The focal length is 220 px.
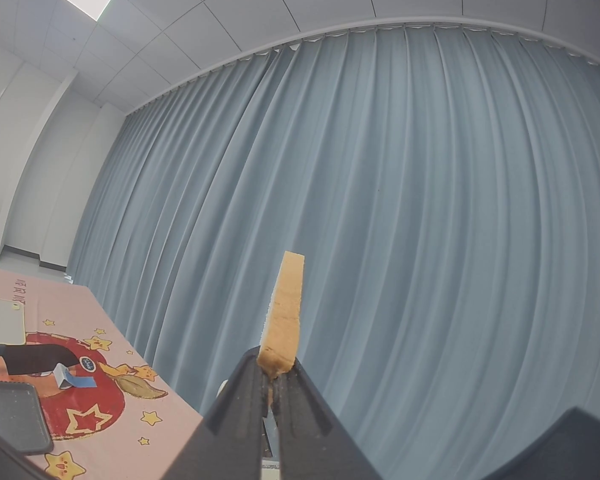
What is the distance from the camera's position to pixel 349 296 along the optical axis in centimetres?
81.0

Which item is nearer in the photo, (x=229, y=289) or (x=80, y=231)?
(x=229, y=289)

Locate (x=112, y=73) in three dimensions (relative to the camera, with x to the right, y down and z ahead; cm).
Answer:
(-236.4, -221.0, 180.3)

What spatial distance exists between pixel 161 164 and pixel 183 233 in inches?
34.39

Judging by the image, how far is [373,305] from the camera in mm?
744

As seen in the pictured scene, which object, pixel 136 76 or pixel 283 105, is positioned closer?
pixel 283 105

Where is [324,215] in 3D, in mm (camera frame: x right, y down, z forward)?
(104, -102, 930)

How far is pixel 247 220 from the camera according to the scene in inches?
44.10

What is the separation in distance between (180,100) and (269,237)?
6.886 ft

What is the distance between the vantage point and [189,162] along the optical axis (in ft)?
4.717

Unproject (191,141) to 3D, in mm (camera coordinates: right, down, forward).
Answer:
(-814, -760, 1469)

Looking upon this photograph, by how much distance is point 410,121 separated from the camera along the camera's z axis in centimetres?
86.2

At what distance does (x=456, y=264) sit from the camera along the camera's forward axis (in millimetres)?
692

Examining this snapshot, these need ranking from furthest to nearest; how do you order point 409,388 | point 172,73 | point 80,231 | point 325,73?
1. point 80,231
2. point 172,73
3. point 325,73
4. point 409,388

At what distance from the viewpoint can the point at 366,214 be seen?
2.864 ft

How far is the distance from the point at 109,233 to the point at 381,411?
2.607 m

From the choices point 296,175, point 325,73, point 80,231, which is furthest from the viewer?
point 80,231

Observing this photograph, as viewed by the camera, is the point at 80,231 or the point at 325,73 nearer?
the point at 325,73

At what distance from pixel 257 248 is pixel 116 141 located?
3.549 m

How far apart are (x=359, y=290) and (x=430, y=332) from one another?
0.290 meters

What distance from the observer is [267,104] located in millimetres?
1315

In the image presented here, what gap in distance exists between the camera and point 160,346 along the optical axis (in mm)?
1031

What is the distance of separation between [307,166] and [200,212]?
0.651 meters
